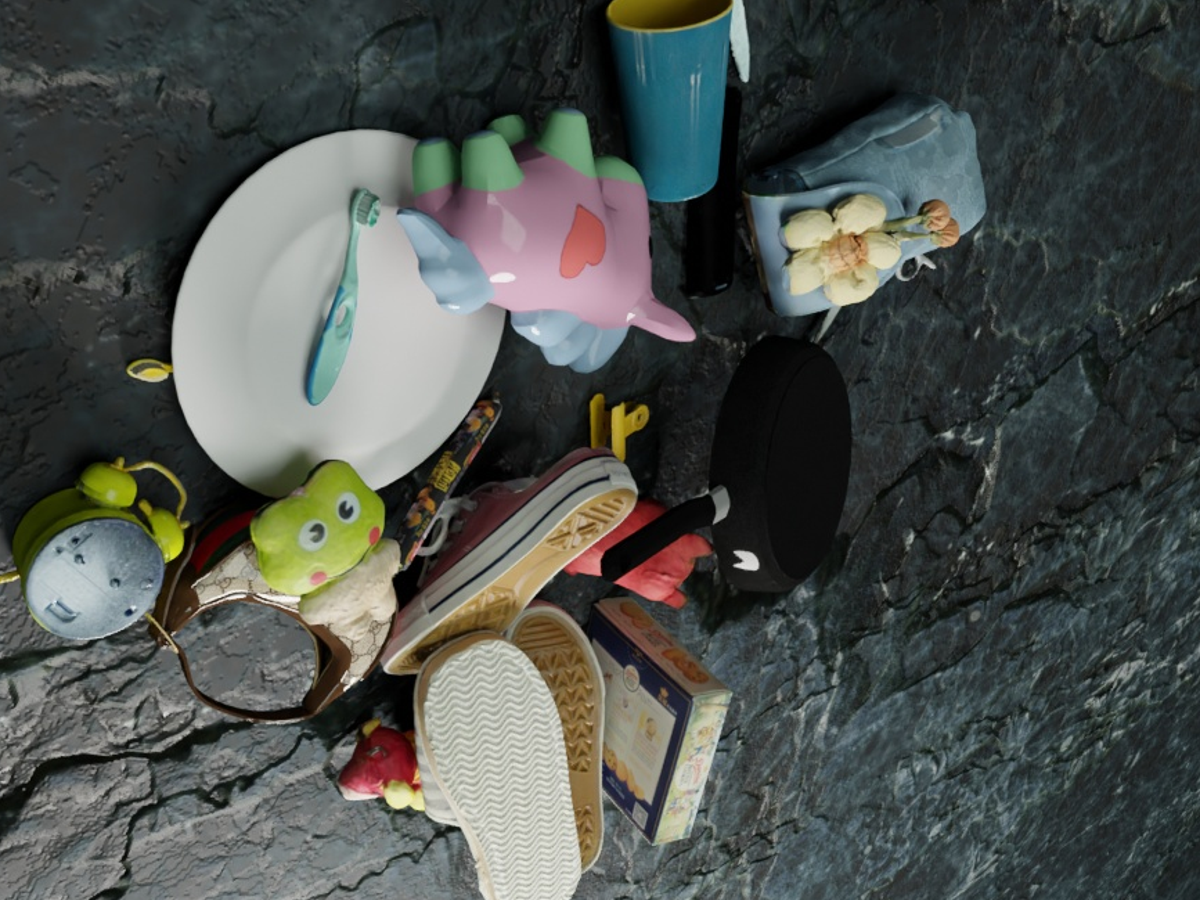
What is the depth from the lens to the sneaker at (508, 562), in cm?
90.5
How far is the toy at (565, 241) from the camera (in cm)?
79.0
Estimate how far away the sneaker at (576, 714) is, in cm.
103.8
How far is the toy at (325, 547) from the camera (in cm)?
79.2
